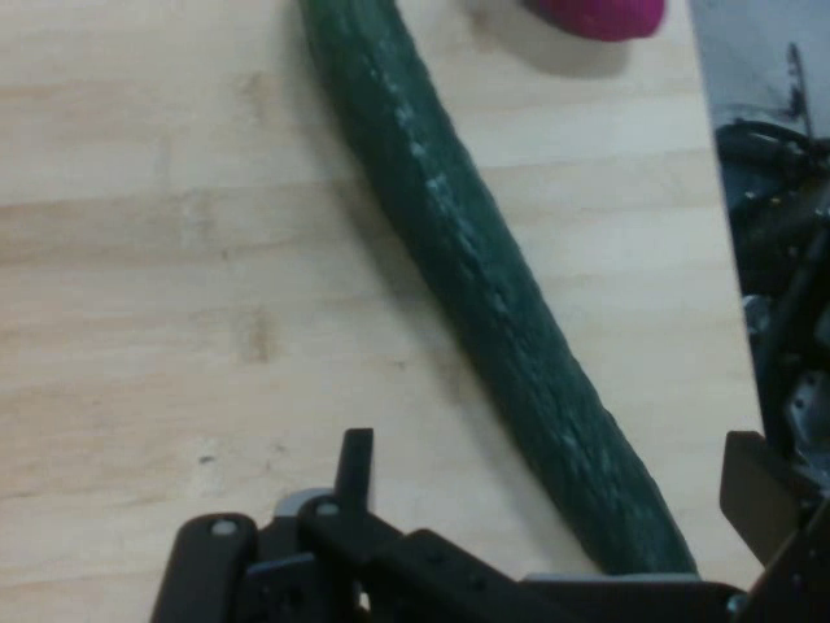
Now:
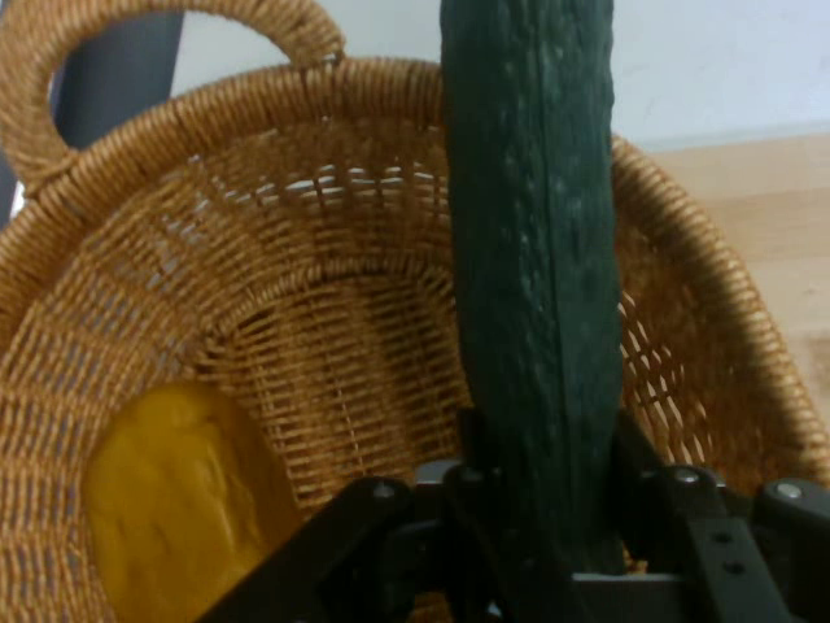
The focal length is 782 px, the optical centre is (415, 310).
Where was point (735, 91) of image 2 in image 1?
out of view
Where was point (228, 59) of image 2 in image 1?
out of view
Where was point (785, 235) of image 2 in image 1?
out of view
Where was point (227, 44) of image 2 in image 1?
out of view
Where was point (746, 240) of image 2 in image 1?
out of view
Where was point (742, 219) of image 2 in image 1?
out of view
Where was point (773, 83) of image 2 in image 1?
out of view
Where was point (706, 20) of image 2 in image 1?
out of view
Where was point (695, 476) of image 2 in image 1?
on the gripper
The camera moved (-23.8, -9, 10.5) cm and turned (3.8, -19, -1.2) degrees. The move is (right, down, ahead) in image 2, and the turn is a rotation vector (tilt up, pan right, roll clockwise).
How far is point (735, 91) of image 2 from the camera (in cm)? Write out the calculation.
Match in image 1: out of view, so can't triangulate
Estimated depth ≈ 27.5 cm
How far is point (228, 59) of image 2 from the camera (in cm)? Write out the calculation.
Match in image 1: out of view, so can't triangulate
Estimated depth ≈ 32.4 cm
